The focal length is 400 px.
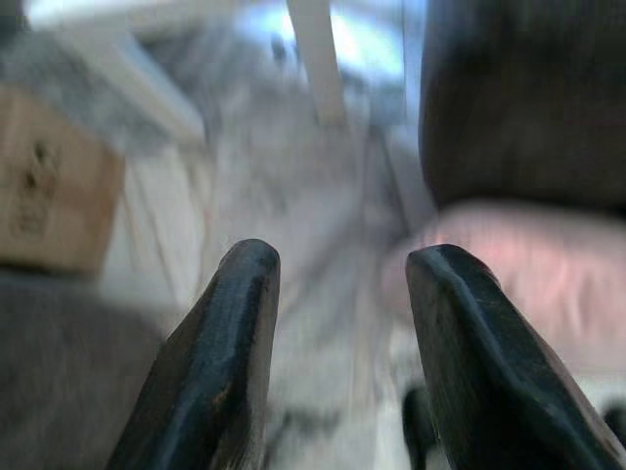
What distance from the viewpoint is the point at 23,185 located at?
58.4 cm

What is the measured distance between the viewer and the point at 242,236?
28.54 inches

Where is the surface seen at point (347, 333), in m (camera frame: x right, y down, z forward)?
(0.051, 0.160, 0.657)

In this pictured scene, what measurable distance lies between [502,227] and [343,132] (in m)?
0.451

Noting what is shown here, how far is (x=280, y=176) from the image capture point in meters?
0.737

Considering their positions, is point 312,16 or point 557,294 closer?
point 557,294

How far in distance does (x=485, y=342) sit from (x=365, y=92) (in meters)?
0.739

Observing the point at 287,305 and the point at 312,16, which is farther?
the point at 287,305

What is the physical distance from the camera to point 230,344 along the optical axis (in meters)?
0.061

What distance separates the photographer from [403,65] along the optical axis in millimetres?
738

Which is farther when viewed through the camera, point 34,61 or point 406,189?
point 34,61

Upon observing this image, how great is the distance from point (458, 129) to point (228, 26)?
2.326 ft

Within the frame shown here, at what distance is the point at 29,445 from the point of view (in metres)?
0.395

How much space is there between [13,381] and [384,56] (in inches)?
29.04

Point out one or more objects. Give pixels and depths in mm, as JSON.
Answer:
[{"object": "pillow", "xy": [528, 265], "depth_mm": 326}]

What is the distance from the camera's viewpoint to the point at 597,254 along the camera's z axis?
1.115ft

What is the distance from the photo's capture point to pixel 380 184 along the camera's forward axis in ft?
2.299

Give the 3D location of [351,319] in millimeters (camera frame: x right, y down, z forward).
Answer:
(57, 138, 661)
